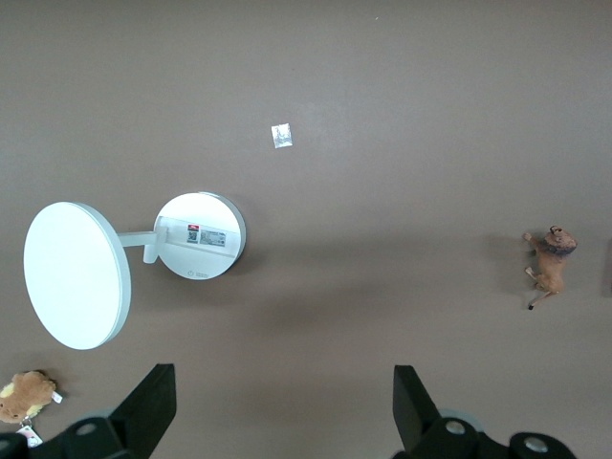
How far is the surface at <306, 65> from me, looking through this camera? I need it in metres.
Around 0.487m
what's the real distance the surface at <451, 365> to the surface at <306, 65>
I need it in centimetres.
Around 47.4cm
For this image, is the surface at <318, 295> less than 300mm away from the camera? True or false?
False
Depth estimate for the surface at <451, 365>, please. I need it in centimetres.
Around 54.7cm
